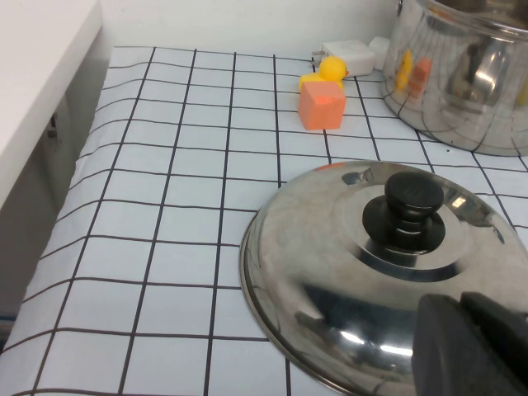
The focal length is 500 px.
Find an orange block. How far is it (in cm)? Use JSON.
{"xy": [322, 102], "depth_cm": 48.1}
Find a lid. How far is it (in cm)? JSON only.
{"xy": [343, 252], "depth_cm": 31.2}
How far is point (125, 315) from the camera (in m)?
0.315
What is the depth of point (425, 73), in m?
0.471
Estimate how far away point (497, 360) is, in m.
0.084
